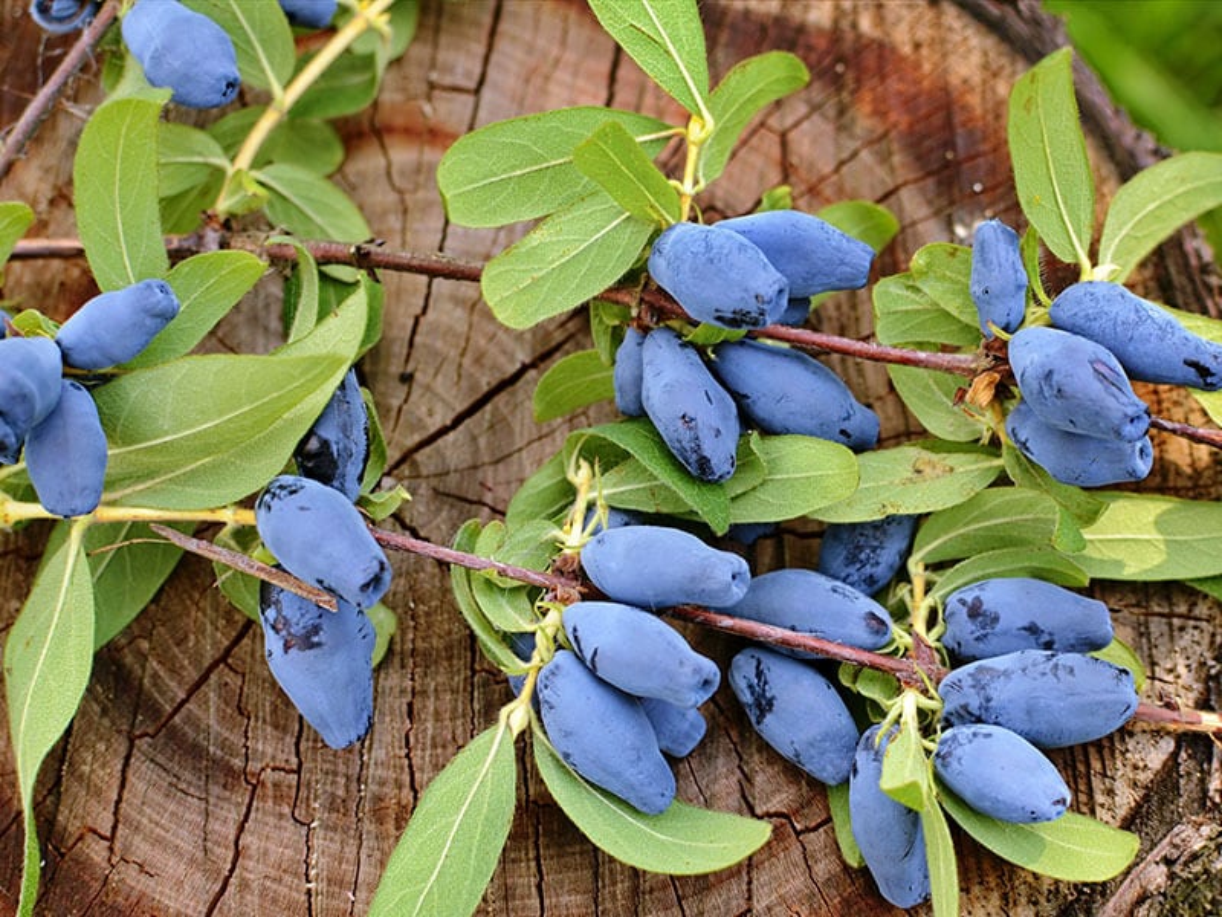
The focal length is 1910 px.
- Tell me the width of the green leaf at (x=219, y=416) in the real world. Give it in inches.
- About 0.6 inches.
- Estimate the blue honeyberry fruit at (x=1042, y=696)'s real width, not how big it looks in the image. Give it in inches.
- Just about 0.4 inches.
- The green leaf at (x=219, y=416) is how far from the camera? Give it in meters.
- The camera is 0.204 meters from the green leaf at (x=219, y=416).
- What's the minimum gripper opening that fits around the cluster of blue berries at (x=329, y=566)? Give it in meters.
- Just about 0.014 meters.
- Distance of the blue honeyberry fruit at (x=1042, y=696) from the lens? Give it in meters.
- The depth is 0.214 meters.
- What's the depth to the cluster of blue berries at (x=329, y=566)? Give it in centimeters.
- 20.3 centimeters.
